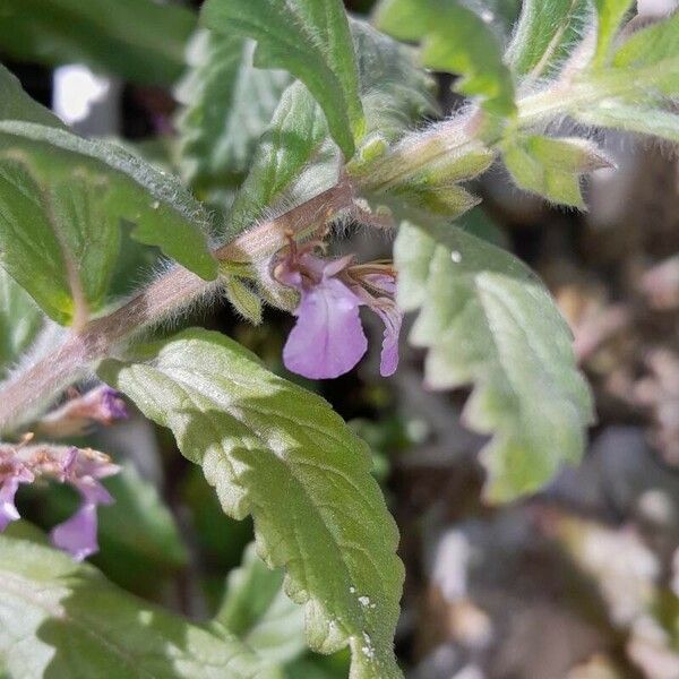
i need the depth for the green leaf at column 283, row 482
[millimetres] Spell it out.
One hundred ten millimetres.
distance from camera to the flower petal at column 326, row 333? [millimetres] Spell it out.
One hundred five millimetres.
Distance of pixel column 320, row 315 from camera < 200 millimetres? (Y/N)
Y.
how far apart the green leaf at column 283, row 482 and the small purple flower at column 337, row 314
[millimetres] Spell it out.
Fourteen millimetres.
Could you check if pixel column 478, row 145 is closer to the camera than 200 millimetres? (Y/N)
Y.
Find the distance between pixel column 357, row 190 and the flower petal at column 326, row 333. [millimetres] Spell it out.
Ten millimetres.
